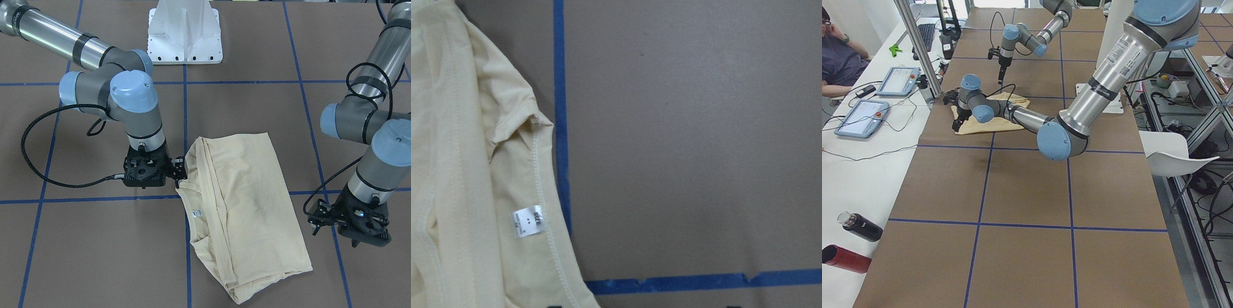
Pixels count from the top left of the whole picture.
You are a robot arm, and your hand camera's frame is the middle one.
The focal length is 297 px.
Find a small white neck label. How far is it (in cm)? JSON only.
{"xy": [530, 222], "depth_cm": 23.0}
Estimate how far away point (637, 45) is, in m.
0.26
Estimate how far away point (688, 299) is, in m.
0.21
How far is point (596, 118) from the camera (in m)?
0.25
